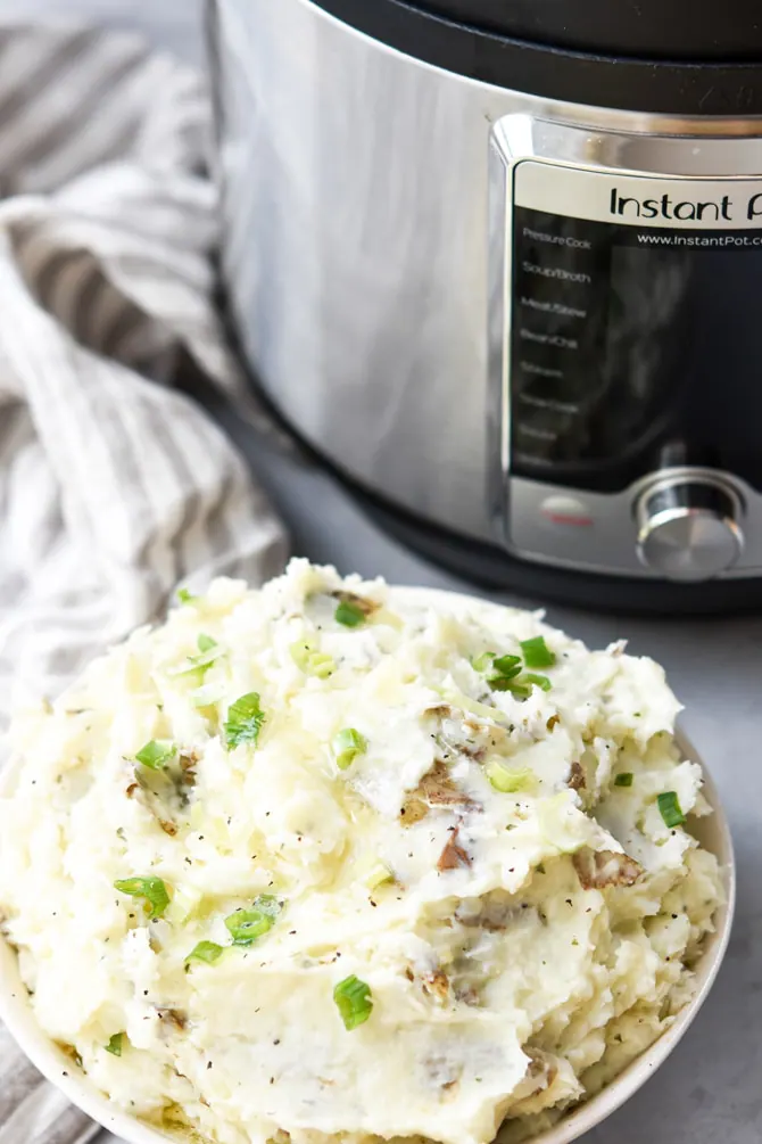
Would the silver dial near (x=689, y=527) make it through a 5 cm-wide passage?
yes
Work out how far the silver dial near (x=689, y=527) is from the camera's viewpoint. Give it in cm.
approx. 78.0 cm
